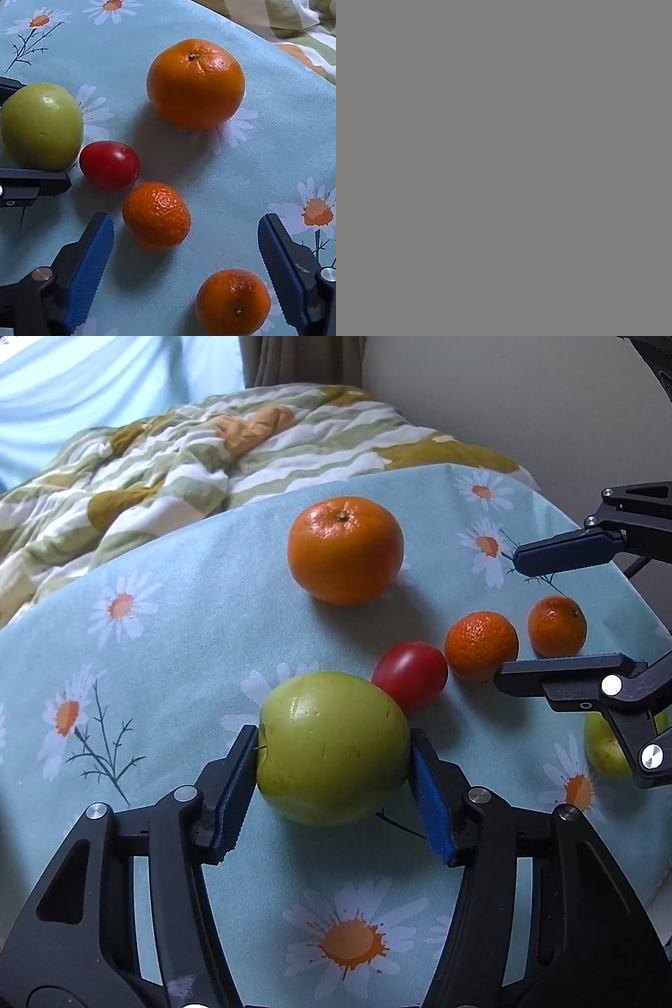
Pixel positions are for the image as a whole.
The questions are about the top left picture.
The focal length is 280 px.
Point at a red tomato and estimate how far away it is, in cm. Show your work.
Location: (110, 165)
Endpoints: (79, 166), (140, 166)
Apparent span = 140 - 79 = 61 px
True span ≈ 3.4 cm
Depth = focal length × true span / apparent span = 280 × 3.4 / 61 = 15.6 cm
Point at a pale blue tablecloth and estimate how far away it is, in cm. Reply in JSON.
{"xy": [164, 19], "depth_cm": 22.6}
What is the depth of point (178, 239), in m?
0.129
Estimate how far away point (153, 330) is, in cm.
12.8
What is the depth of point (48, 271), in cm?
7.3
